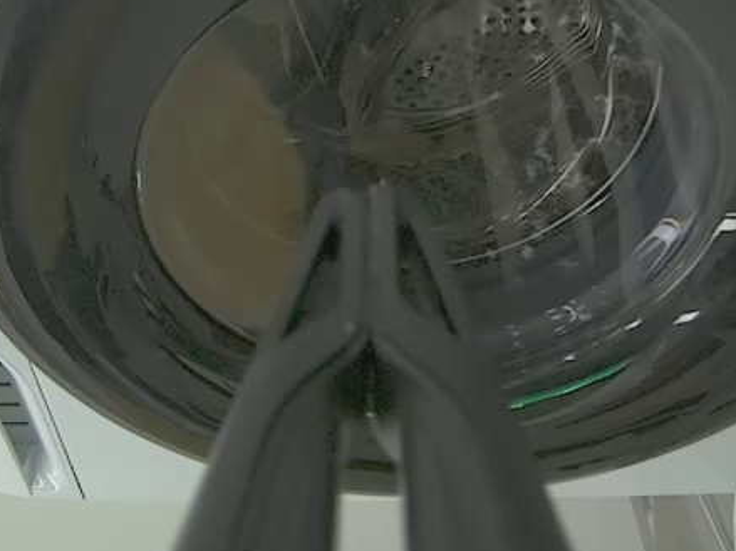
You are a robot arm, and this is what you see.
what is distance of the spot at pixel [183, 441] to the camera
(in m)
0.526m

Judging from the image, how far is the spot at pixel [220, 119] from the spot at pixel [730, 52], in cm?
23.8cm

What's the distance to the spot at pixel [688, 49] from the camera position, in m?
0.351m

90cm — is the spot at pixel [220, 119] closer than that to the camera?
yes

